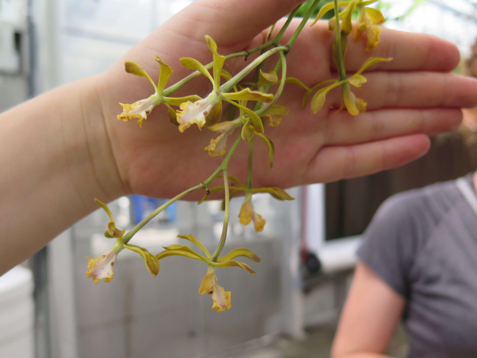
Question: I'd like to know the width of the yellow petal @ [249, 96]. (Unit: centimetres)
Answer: 0.6 cm.

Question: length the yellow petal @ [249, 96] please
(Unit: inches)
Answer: 1.1 in.

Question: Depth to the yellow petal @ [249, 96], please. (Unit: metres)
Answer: 0.227 m.

